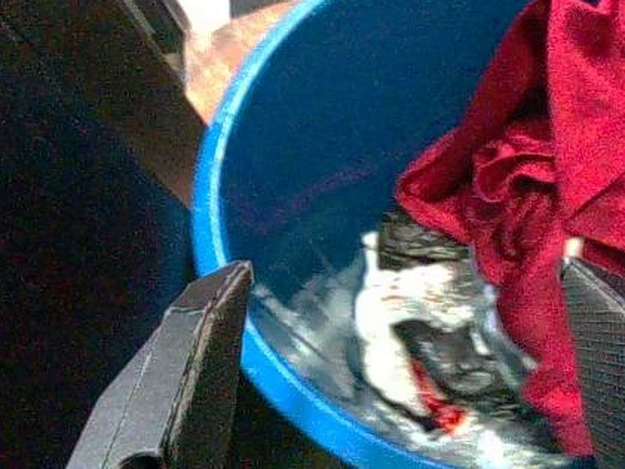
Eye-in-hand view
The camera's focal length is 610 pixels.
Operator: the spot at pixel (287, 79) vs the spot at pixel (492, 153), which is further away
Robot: the spot at pixel (492, 153)
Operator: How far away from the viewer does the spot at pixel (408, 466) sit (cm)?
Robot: 20.3cm
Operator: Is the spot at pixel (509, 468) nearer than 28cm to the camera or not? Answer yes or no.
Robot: no
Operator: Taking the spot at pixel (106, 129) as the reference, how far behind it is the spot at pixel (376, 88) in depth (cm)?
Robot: 13.6cm
